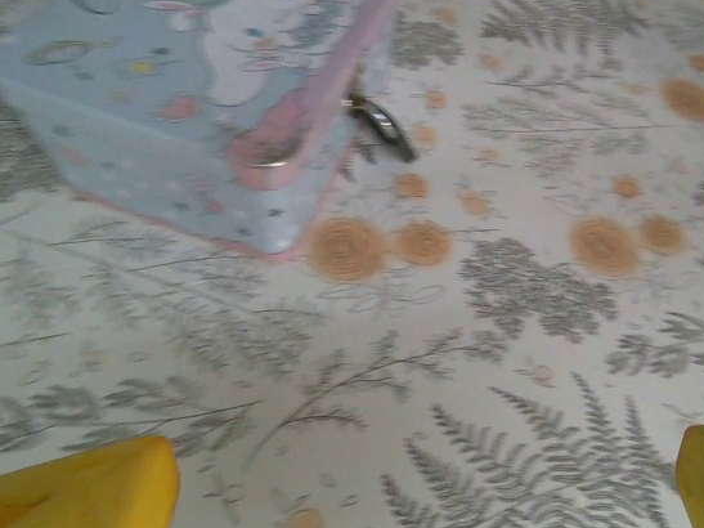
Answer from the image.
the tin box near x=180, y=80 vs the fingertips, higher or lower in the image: higher
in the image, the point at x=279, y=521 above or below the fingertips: below
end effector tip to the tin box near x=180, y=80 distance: 18.4 cm
